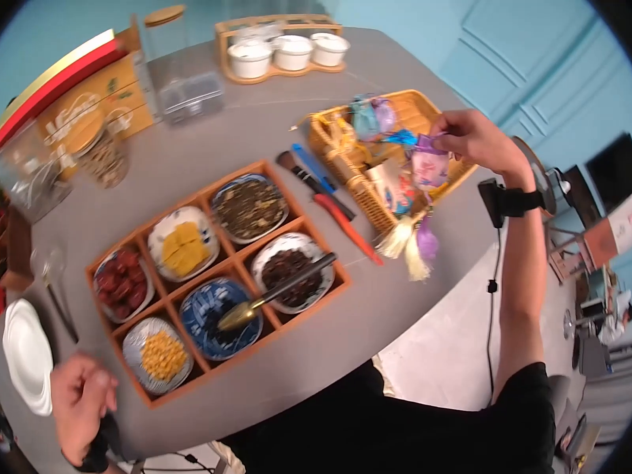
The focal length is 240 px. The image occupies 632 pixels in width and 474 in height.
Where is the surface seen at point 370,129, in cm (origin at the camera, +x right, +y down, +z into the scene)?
(10.5, -20.3, 42.1)

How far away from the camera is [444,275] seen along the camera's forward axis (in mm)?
399

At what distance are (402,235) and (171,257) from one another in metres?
0.326

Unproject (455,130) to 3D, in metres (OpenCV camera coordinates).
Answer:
(0.197, -0.149, 0.276)

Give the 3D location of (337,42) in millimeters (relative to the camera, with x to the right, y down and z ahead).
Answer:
(62, -500, 473)

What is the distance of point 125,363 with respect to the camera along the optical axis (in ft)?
0.656

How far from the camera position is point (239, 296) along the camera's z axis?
295 mm

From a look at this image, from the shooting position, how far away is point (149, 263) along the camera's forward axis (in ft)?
0.839

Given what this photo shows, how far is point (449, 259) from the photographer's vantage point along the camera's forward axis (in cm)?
41.0

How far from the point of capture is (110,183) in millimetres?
306

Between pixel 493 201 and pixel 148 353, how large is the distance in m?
0.519

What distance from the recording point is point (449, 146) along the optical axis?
25.6cm

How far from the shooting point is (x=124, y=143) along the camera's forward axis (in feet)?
1.045

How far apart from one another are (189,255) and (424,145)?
340 millimetres

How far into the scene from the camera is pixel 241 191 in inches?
12.38

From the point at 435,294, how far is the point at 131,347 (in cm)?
48.8

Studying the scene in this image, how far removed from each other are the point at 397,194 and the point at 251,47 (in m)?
0.440

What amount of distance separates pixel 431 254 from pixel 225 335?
35.8cm
